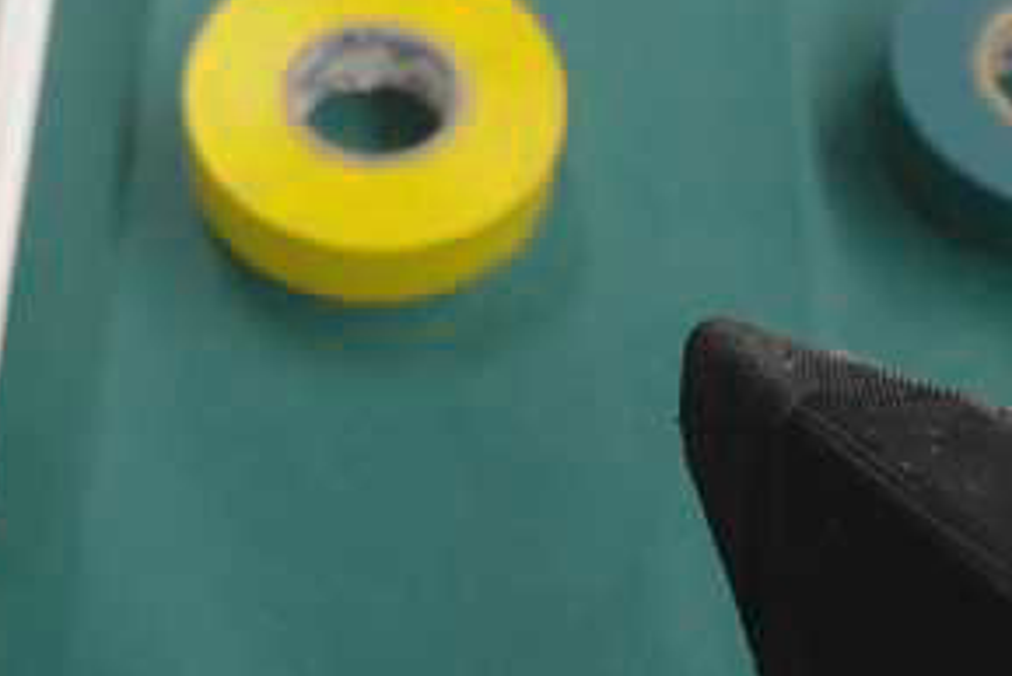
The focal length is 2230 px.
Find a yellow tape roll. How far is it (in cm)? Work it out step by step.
Location: (337, 22)
Edges: (187, 126), (562, 126)
Size in pixels = 562 - 187 = 375 px
Real size ≈ 7.3 cm
Distance from the camera = focal length · real size / size in pixels = 2230 · 7.3 / 375 = 43.4 cm
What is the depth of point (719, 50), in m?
0.468
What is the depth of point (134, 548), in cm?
40.3
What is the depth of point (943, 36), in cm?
44.8
